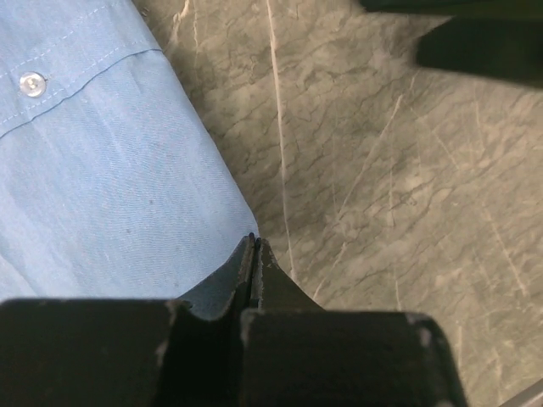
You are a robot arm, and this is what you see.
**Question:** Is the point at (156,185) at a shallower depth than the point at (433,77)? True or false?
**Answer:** true

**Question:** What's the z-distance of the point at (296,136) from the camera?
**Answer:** Its depth is about 21.3 cm.

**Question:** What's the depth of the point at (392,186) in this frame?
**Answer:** Roughly 22.9 cm from the viewpoint.

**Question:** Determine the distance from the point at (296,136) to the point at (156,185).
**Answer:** ~9.1 cm

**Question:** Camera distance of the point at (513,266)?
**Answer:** 25.5 cm, roughly.

